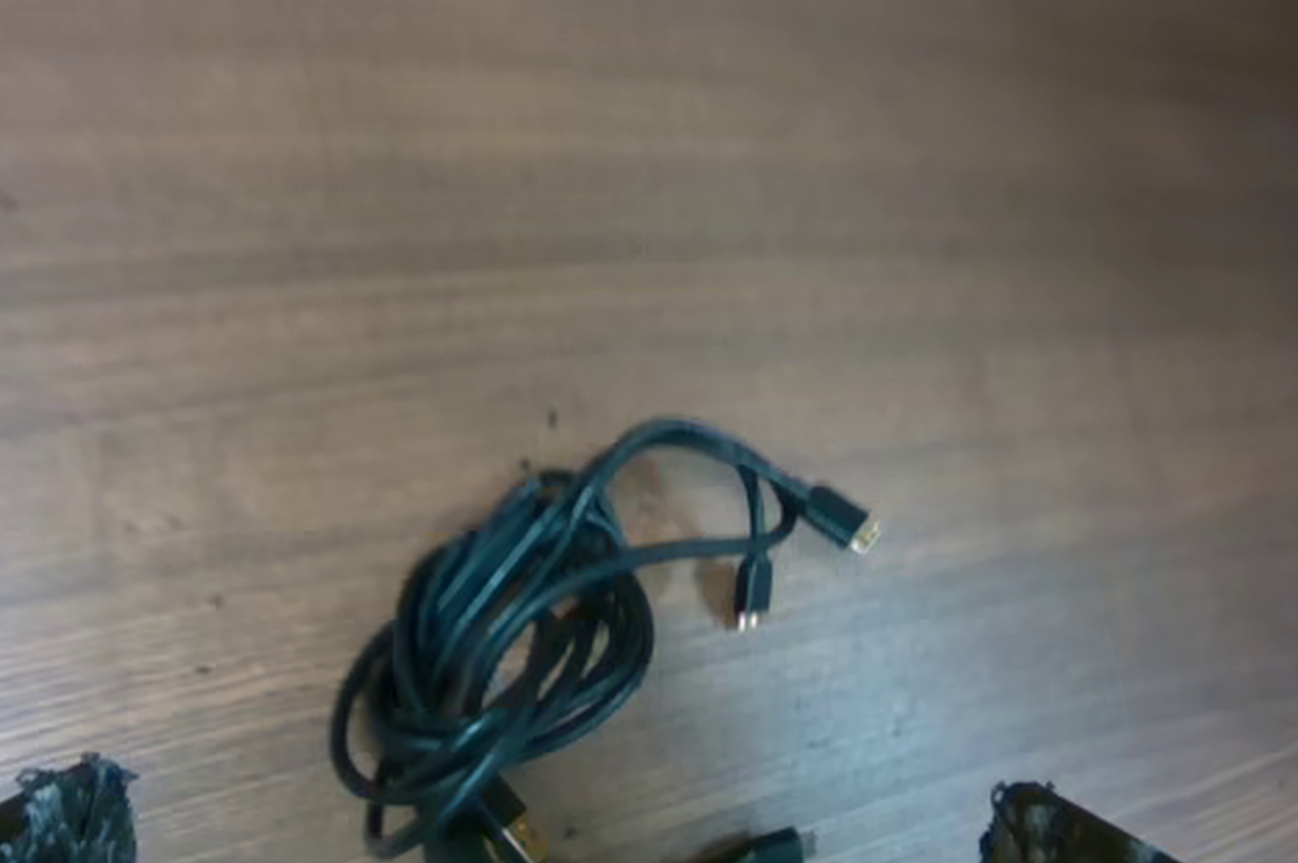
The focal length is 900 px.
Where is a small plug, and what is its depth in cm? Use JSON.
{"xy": [751, 604], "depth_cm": 33.9}
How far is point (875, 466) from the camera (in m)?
0.392
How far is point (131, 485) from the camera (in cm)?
28.4
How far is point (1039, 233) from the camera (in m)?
0.477
